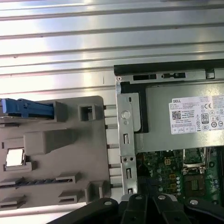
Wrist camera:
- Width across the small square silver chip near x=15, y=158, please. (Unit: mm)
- About 33 mm
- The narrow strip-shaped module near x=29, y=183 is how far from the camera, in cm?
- About 35.0 cm
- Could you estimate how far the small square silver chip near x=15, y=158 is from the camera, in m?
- About 0.353 m
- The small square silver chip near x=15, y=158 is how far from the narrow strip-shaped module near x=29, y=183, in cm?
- About 5.6 cm
